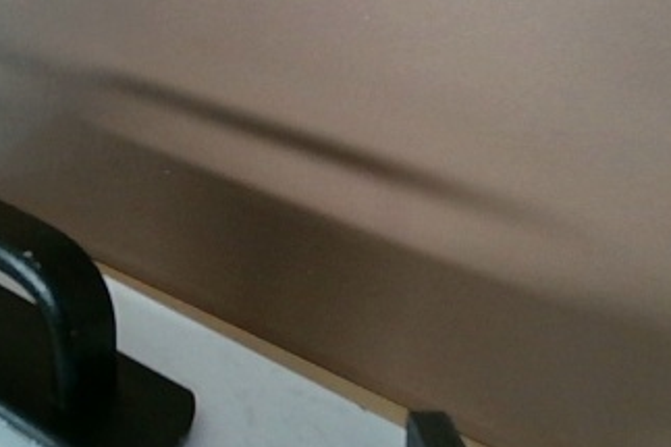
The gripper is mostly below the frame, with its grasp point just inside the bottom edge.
Prompt: For the fingers to point straight at the handle at (23, 246), how much horizontal and vertical travel is needed, in centimetres?
Response: Left: 2.8 cm / up: 4.0 cm

Prompt: How far back from the lens is the handle at (23, 246), in centimetres?
Response: 15.2 cm

